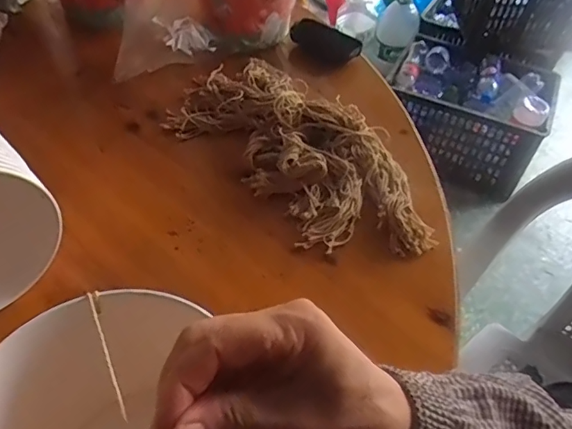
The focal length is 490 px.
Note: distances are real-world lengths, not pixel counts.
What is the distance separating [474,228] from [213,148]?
45.78 inches

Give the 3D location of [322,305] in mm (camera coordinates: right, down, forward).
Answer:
(35, 87, 466)

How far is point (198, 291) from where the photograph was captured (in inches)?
18.29

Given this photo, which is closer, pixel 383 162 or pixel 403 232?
pixel 403 232

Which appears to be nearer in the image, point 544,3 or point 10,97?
point 10,97

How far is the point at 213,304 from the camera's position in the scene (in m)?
0.46

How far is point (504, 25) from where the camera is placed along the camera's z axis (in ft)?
4.80

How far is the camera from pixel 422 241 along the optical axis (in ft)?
1.66

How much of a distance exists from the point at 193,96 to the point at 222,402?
49.8cm

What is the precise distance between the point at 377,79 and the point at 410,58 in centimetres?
88.0

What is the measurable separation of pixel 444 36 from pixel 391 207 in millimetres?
1323

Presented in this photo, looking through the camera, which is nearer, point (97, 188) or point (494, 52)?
point (97, 188)

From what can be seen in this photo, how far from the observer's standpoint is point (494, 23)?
4.752 ft

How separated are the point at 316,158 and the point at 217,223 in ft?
0.42

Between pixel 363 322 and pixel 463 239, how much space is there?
1.17 metres

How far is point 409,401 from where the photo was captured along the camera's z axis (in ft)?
0.75

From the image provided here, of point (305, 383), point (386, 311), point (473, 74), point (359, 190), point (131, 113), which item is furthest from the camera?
point (473, 74)

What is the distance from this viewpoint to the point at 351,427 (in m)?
0.20

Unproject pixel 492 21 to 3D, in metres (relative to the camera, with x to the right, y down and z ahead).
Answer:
(0.614, -0.574, 1.445)

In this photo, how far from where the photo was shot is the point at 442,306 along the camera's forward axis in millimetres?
461

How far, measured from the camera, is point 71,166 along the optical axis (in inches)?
21.69

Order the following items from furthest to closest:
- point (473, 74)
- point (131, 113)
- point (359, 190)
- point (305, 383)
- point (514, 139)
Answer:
point (473, 74) → point (514, 139) → point (131, 113) → point (359, 190) → point (305, 383)

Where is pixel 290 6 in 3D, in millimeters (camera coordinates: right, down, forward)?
(6, -298, 698)
